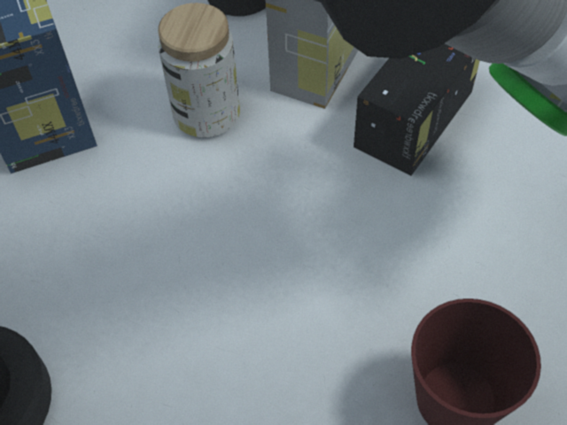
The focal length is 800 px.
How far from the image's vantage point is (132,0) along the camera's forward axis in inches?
35.60

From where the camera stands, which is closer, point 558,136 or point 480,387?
point 480,387

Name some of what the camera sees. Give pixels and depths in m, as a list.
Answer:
- box (412, 104): 0.709 m

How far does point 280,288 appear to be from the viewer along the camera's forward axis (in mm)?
695

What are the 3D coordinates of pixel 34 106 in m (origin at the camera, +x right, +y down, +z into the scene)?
(-0.223, -0.095, 0.715)

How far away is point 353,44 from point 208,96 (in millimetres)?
410

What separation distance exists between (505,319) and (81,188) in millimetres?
409

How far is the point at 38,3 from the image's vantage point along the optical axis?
26.53 inches

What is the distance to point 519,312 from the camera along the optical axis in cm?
67.7

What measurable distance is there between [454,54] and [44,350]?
451 mm

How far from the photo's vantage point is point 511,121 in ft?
2.601

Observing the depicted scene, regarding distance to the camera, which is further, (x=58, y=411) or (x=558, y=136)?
(x=558, y=136)

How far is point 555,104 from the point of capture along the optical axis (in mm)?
542

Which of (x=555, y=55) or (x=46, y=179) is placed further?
(x=46, y=179)

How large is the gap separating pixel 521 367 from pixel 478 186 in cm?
21.6

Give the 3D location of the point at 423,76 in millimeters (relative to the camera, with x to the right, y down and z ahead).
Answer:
(127, -124, 728)

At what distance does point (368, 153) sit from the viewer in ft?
2.529

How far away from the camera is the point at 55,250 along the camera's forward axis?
722mm
